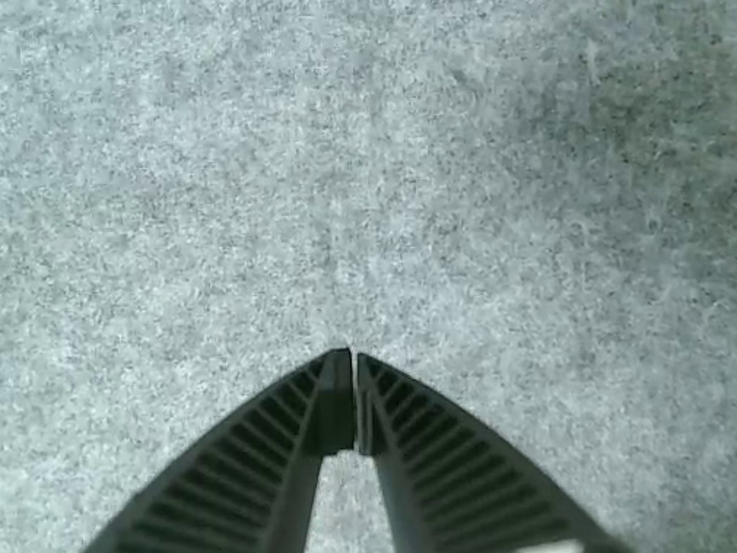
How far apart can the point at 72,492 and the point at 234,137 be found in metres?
0.153

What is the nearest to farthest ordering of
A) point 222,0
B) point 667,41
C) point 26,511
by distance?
point 667,41 → point 222,0 → point 26,511

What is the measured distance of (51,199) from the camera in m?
0.255

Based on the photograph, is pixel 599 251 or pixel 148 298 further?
pixel 148 298

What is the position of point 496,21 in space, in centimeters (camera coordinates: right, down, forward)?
(4.4, -8.7, 22.1)

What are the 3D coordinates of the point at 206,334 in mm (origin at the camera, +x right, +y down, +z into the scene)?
(-61, 22, 250)

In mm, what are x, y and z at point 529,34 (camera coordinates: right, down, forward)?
(54, -82, 220)

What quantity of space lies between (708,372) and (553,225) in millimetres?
71

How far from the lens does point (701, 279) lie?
0.713ft

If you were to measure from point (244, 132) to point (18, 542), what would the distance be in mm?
188

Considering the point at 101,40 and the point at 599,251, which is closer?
the point at 599,251

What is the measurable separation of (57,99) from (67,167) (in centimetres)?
2.5

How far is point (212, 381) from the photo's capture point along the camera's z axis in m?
0.251

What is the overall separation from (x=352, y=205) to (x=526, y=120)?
0.067 m

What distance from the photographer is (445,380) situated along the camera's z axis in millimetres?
235

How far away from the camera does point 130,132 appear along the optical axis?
247mm

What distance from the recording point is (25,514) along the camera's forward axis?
270 millimetres

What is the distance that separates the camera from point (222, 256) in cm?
24.6

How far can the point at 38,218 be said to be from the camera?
25.7 cm

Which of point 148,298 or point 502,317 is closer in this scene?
point 502,317

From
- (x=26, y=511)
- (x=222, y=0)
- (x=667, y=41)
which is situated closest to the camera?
(x=667, y=41)

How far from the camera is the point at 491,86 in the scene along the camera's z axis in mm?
223

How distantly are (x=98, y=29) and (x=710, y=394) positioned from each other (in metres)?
0.253
